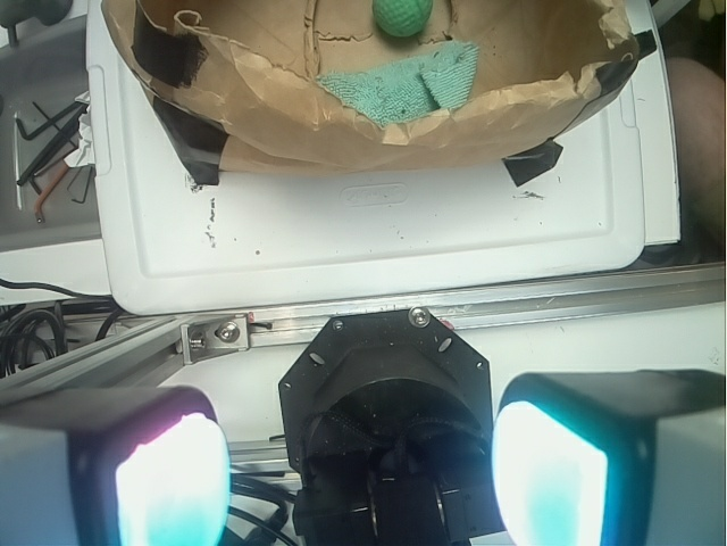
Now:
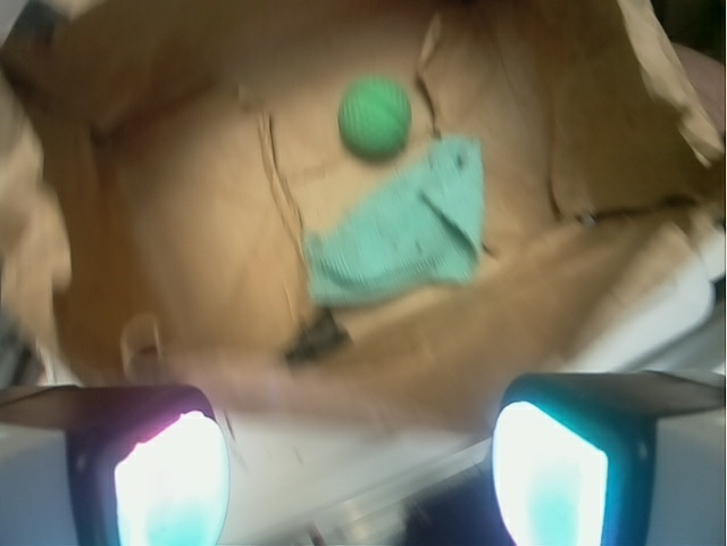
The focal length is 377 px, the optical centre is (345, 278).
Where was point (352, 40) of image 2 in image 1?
out of view
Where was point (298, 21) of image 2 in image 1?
out of view
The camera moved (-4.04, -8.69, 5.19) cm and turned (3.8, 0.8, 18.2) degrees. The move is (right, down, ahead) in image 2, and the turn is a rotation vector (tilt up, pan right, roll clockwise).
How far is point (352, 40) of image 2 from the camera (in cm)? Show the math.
In image 1: out of view, so can't triangulate
Depth by eye ≈ 23.2 cm
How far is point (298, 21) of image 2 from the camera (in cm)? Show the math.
In image 1: out of view, so can't triangulate
Depth by eye ≈ 21.9 cm
